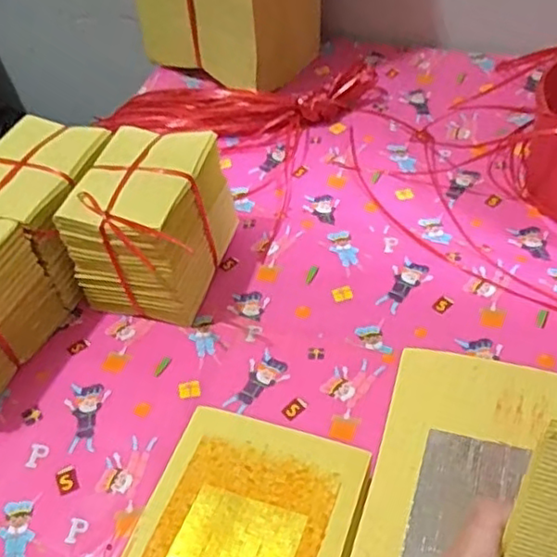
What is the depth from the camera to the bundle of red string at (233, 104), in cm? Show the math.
Opposite edges: (98, 124), (373, 88)
Physical size across the line of sight ≈ 39.8 cm
Size in the image = √((373 − 98)² + (124 − 88)²) = 277 px
Focal length ≈ 640 px
Depth = focal length × physical size / size in the image = 640 × 39.8 / 277 = 92.0 cm
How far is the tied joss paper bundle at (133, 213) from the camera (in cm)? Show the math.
Opposite edges: (147, 130), (147, 319)
Physical size across the line of sight ≈ 20.7 cm
Size in the image = 319 − 130 = 189 px
Depth = focal length × physical size / size in the image = 640 × 20.7 / 189 = 70.1 cm
